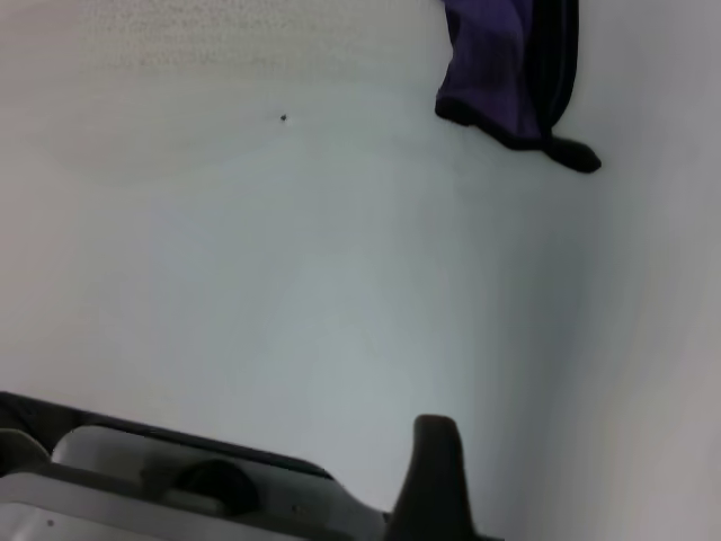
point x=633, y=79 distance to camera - 18 in
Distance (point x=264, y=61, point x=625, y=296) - 12 in
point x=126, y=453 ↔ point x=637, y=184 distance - 16 in
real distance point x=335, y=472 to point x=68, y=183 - 11 in
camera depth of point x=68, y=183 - 19 in
